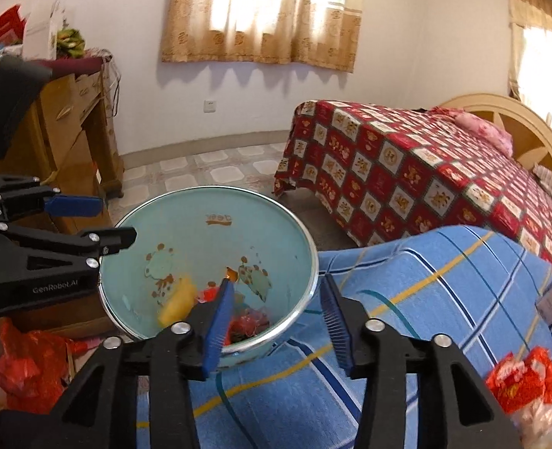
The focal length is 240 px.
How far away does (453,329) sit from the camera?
6.23 inches

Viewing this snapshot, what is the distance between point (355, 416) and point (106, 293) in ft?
0.72

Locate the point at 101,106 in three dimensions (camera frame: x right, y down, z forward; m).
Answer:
(-0.826, -0.559, 0.800)

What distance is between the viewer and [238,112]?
162.0 centimetres

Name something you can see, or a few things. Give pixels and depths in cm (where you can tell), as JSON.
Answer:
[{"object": "blue plaid bedding", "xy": [413, 317], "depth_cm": 16.6}, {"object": "red bag", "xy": [27, 360]}, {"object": "light-blue bin", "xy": [201, 209], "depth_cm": 31.2}, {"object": "blurred yellow sponge", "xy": [178, 302]}]

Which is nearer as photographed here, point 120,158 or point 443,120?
point 120,158

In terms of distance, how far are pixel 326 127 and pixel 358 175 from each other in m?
0.24

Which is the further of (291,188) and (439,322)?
(291,188)

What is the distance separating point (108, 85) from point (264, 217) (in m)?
1.32

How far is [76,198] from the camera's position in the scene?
142 millimetres

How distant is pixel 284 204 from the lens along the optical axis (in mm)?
1276

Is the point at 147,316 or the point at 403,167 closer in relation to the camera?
the point at 147,316

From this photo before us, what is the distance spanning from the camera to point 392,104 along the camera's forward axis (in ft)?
7.62

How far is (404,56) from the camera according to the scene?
1.88 metres

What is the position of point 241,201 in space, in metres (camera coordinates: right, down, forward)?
(-0.044, -0.029, 0.305)

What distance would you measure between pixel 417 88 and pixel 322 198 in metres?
2.25

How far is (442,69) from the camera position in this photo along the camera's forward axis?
65.73 inches

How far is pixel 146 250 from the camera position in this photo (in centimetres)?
28.1
